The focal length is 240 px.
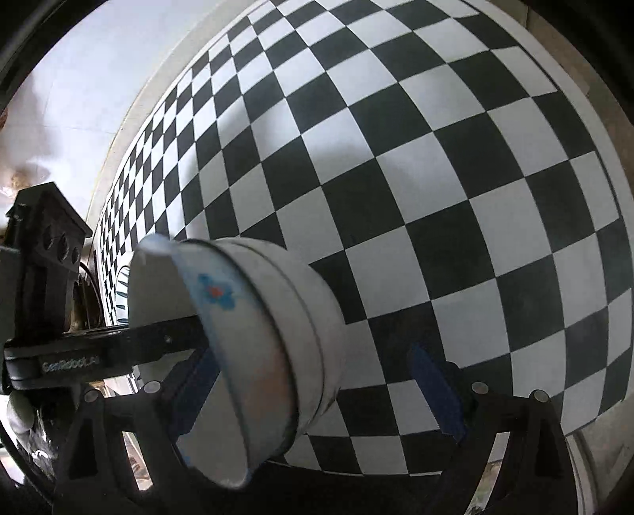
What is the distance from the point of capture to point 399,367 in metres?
0.131

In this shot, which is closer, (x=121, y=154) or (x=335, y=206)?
(x=335, y=206)

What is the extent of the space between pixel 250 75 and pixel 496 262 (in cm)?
25.6

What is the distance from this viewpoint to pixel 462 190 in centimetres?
10.8

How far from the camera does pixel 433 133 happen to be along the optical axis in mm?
112

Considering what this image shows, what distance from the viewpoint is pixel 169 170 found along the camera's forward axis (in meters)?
0.248

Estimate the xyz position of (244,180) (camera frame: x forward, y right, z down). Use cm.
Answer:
(18.2, -5.7, -7.1)

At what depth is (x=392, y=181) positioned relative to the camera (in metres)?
0.127

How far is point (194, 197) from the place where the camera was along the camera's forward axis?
0.714 feet

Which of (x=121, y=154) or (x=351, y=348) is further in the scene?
(x=121, y=154)

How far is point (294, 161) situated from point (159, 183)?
0.222 meters

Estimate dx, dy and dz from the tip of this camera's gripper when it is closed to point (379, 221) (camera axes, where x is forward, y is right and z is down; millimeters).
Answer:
(4, 35, -63)

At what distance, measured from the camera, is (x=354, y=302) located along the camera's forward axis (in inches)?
5.65

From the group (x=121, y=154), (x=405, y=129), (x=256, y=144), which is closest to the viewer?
(x=405, y=129)

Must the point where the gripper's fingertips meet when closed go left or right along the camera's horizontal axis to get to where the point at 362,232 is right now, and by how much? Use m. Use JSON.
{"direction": "right", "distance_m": 0.027}

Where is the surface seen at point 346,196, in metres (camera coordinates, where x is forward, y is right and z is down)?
(0.142, 0.019, -0.043)

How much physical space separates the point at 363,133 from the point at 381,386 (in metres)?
0.159

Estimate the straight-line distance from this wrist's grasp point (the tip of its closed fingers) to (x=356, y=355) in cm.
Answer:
3.4

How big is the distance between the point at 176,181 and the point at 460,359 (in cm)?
31.2

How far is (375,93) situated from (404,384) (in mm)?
185

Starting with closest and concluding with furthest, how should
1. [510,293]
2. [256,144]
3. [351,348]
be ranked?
[510,293] → [351,348] → [256,144]

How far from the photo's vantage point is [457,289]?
113 millimetres

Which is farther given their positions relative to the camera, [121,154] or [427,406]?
[121,154]

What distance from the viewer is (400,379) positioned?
0.429 feet

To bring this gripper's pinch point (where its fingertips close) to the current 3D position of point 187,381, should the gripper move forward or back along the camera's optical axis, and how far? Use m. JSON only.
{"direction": "back", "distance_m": 0.058}

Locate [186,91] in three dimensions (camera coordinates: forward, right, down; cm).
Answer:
(23.7, -17.9, -24.8)
